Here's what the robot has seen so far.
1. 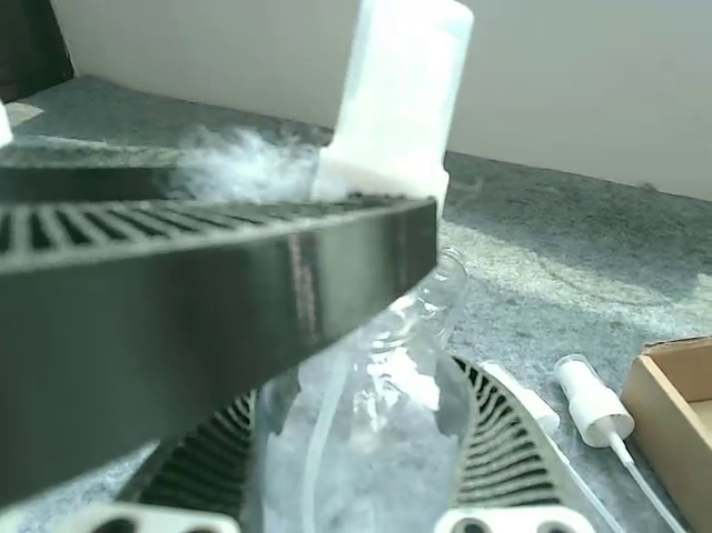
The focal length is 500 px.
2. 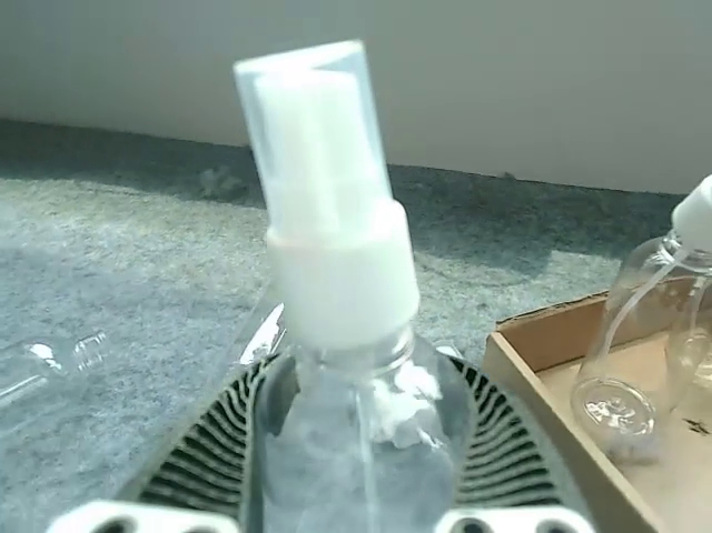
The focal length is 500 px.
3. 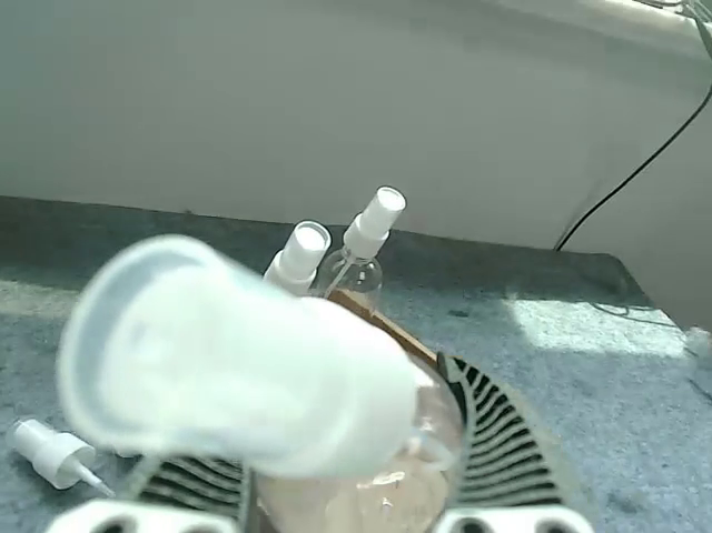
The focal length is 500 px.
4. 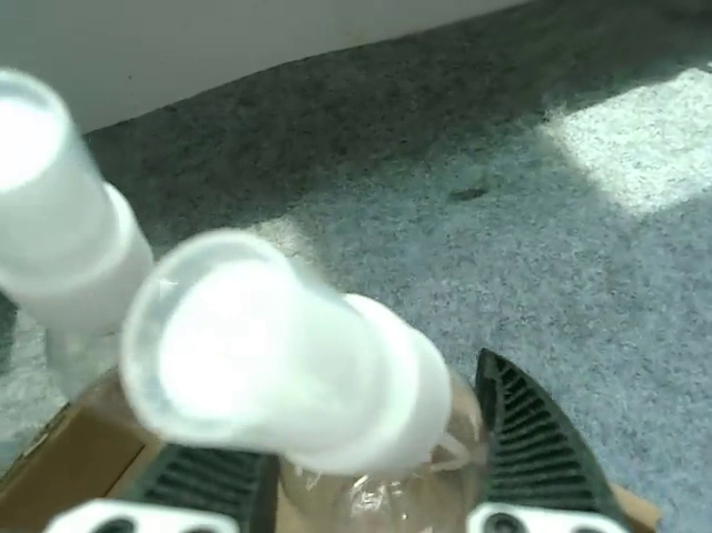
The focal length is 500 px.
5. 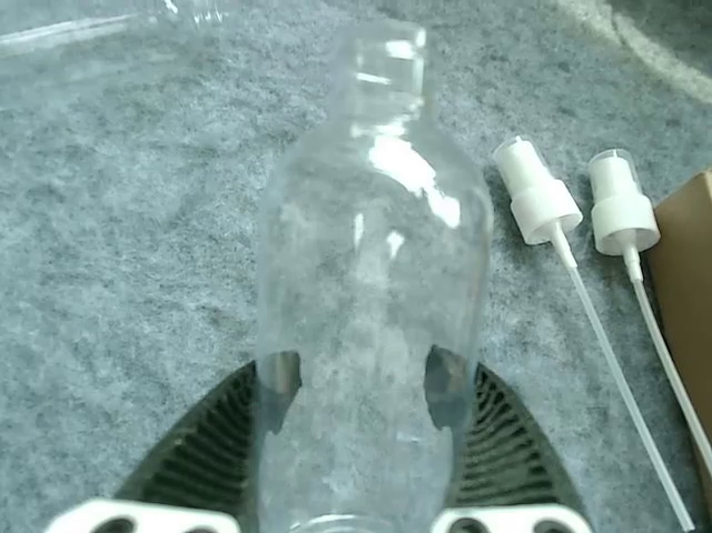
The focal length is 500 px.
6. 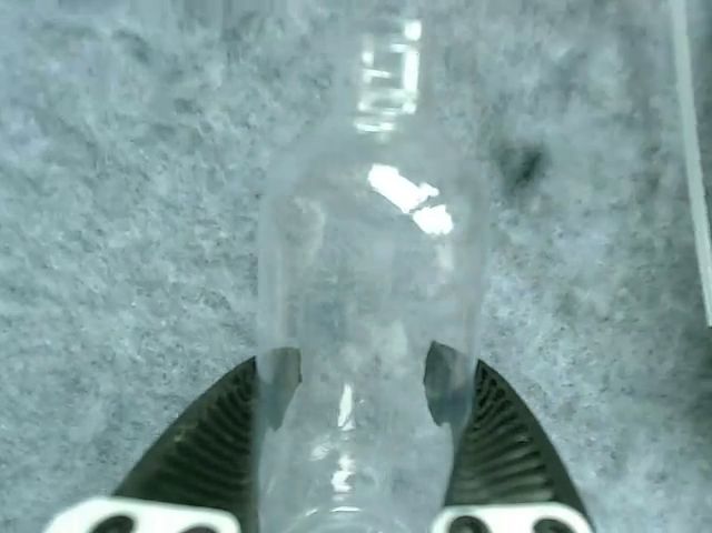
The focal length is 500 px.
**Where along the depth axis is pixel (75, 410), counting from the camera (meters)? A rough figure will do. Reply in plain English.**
The z-distance from the camera to pixel (75, 410) is 0.15 m.

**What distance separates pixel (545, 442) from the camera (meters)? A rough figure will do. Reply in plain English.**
The distance between the lens and pixel (545, 442) is 0.10 m.

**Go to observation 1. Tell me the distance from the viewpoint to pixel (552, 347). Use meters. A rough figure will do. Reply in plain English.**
The camera sees pixel (552, 347) at a depth of 0.28 m.

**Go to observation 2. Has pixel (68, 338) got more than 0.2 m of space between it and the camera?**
Yes.

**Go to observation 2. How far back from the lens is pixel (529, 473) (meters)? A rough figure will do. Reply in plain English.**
Along the camera's viewing axis, pixel (529, 473) is 0.08 m out.

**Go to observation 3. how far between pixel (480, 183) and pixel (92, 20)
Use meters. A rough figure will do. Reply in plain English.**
The actual distance between pixel (480, 183) and pixel (92, 20) is close to 0.37 m.

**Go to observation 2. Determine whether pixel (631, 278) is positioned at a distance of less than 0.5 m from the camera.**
Yes.

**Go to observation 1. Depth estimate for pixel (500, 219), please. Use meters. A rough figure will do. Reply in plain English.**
In camera coordinates, pixel (500, 219) has a depth of 0.38 m.

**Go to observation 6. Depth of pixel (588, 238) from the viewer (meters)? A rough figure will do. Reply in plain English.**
Pixel (588, 238) appears at a camera distance of 0.14 m.

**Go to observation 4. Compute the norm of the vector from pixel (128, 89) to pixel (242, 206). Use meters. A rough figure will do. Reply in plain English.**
Pixel (128, 89) and pixel (242, 206) sit about 0.10 m from each other.

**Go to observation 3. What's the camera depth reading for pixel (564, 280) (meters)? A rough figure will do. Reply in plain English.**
The estimated depth of pixel (564, 280) from the camera is 0.54 m.

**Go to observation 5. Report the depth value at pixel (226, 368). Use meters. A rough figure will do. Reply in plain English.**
In camera coordinates, pixel (226, 368) has a depth of 0.17 m.

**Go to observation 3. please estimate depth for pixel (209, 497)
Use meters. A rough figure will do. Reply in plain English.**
Pixel (209, 497) sits 0.08 m from the camera.

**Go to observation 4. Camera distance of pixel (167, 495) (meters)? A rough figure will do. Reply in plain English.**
The estimated depth of pixel (167, 495) from the camera is 0.07 m.

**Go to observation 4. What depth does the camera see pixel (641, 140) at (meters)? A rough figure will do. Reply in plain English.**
Pixel (641, 140) sits 0.25 m from the camera.

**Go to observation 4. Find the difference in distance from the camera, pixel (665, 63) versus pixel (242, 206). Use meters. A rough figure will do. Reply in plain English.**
Relative to the camera, pixel (665, 63) is deeper than pixel (242, 206) by 0.04 m.

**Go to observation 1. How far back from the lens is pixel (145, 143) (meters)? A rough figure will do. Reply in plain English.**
The z-distance from the camera to pixel (145, 143) is 0.50 m.

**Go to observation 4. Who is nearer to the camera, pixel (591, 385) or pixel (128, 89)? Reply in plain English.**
Measured from the camera, the closer of pixel (591, 385) and pixel (128, 89) is pixel (591, 385).

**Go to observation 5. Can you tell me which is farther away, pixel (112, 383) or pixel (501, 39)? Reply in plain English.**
For pixel (112, 383) versus pixel (501, 39), the deeper object is pixel (501, 39).

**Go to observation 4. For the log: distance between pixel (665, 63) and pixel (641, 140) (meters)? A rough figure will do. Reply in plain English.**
Taking depth into account, pixel (665, 63) and pixel (641, 140) are 0.07 m apart.

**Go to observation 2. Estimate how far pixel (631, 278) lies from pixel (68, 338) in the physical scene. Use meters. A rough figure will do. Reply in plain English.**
The straight-line distance between pixel (68, 338) and pixel (631, 278) is 0.29 m.

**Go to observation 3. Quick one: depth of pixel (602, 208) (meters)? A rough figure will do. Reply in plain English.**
The depth of pixel (602, 208) is 0.57 m.

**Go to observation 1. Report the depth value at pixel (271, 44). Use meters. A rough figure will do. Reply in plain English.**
The distance from the camera to pixel (271, 44) comes out to 0.50 m.

